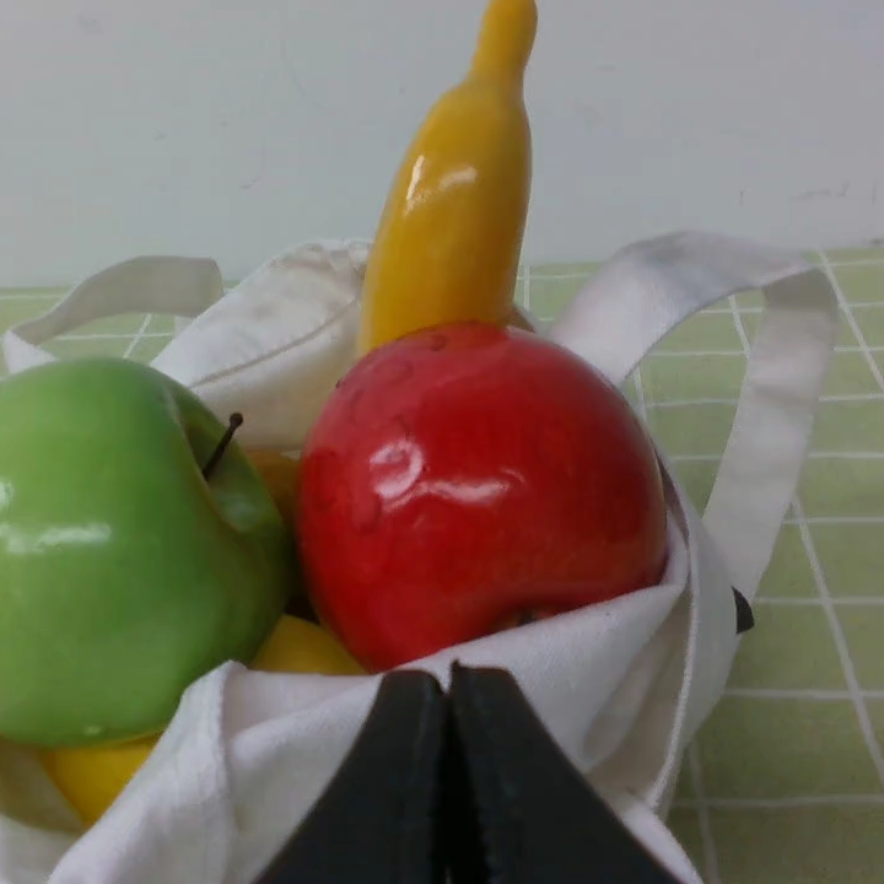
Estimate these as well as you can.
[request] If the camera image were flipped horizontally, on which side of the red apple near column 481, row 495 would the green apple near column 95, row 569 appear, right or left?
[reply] right
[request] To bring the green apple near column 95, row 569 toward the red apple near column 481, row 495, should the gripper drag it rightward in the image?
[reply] yes
